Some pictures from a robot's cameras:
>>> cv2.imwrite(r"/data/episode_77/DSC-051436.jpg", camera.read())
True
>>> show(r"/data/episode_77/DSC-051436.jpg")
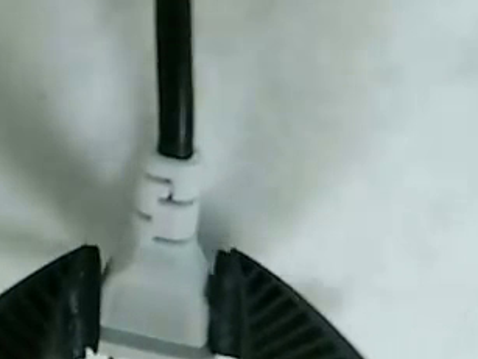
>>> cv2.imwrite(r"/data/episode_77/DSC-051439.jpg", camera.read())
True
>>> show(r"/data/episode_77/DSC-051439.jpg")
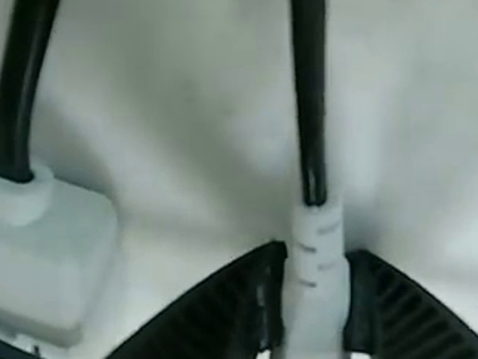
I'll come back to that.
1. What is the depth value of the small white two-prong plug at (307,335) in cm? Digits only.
11.7
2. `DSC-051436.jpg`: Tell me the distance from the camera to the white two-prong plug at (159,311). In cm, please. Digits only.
11.8
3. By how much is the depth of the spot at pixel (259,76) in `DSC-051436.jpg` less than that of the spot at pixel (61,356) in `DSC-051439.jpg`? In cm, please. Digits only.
2.3
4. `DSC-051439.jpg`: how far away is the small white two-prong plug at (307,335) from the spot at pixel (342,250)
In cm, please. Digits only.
1.7
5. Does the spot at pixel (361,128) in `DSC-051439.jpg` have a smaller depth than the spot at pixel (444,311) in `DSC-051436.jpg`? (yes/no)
yes
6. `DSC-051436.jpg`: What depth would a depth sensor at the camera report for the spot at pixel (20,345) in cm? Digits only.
10.0
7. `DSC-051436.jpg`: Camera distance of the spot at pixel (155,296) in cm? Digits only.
11.7
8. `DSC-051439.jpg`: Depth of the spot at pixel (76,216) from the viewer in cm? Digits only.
12.4
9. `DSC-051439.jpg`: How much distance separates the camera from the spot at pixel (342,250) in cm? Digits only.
11.2
